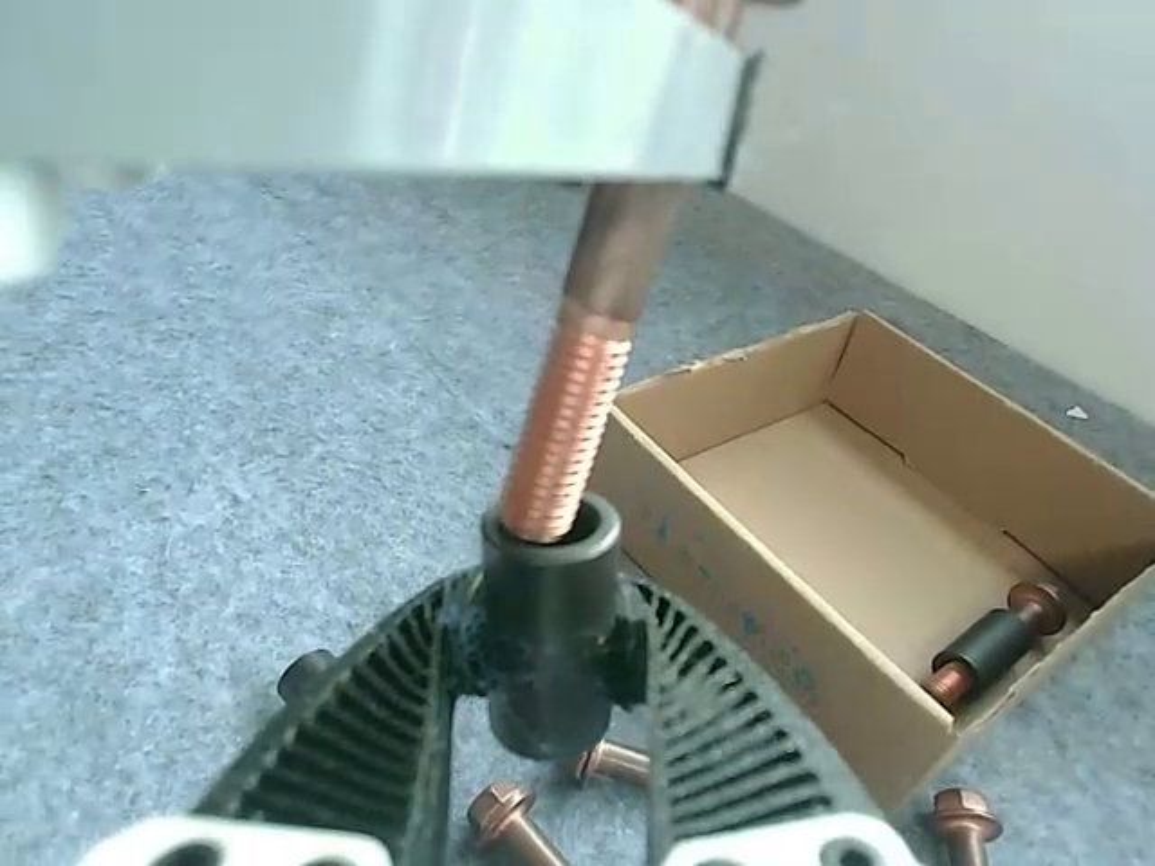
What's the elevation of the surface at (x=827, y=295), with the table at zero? 0.000 m
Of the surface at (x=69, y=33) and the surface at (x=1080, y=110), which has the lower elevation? The surface at (x=1080, y=110)
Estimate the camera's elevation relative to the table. 0.223 m
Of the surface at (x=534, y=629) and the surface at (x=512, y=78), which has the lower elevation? The surface at (x=534, y=629)
